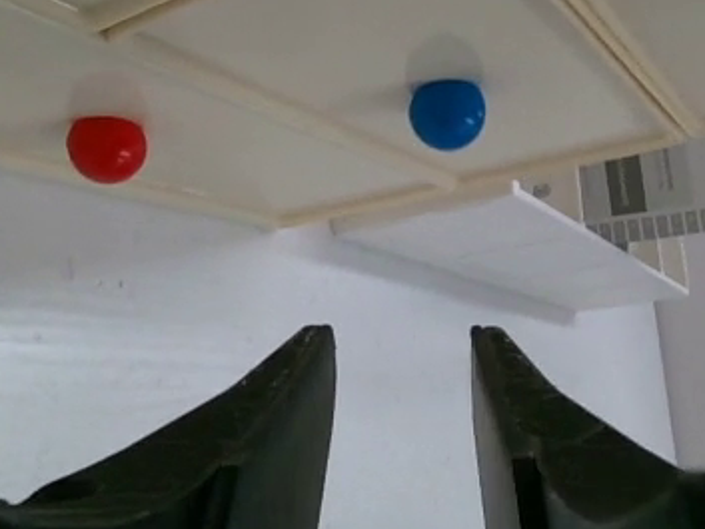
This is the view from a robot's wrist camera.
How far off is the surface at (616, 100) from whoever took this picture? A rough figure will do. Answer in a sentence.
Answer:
The range from the camera to the surface at (616, 100) is 8 inches.
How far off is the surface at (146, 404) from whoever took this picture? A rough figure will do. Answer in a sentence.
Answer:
The range from the camera to the surface at (146, 404) is 10 inches.
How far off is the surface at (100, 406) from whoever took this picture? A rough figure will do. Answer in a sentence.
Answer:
The range from the camera to the surface at (100, 406) is 9 inches.
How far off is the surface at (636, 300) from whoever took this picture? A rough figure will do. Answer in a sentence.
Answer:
The range from the camera to the surface at (636, 300) is 22 inches.
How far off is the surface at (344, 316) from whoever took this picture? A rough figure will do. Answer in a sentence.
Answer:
The range from the camera to the surface at (344, 316) is 14 inches.
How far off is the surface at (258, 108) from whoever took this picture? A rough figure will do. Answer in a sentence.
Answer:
The range from the camera to the surface at (258, 108) is 8 inches.
